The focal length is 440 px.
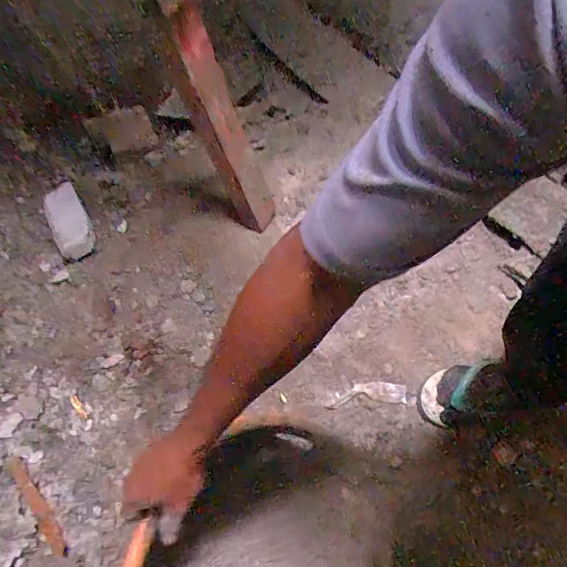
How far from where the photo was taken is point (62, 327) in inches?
34.72

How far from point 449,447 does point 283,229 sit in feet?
1.93

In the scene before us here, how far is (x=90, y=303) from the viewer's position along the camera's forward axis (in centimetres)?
91.4

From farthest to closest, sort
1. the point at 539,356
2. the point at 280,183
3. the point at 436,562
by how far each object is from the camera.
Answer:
the point at 280,183 → the point at 539,356 → the point at 436,562

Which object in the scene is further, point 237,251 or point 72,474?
point 237,251

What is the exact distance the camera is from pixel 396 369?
2.812 ft

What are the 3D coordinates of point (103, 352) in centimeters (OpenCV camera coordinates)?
(-35.0, 13.5, 85.5)

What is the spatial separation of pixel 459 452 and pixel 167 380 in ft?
1.81

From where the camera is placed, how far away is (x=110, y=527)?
68.2 cm

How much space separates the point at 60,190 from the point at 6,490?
1.997 ft

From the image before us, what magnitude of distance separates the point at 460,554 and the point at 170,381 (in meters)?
0.57

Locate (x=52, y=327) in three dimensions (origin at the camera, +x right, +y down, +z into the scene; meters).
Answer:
(-0.464, 0.089, 0.882)

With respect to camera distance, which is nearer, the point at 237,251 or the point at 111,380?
the point at 111,380

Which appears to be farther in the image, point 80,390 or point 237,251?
point 237,251

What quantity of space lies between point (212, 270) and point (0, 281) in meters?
0.46

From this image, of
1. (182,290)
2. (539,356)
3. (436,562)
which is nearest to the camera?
(436,562)

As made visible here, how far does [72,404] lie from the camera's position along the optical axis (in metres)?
0.80

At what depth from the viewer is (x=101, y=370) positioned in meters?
0.83

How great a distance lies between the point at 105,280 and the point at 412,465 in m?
0.72

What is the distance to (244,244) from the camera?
39.95 inches

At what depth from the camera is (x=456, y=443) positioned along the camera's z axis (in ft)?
2.58

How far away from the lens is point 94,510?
27.23 inches

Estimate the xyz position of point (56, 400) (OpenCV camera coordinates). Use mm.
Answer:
(-415, 215, 805)
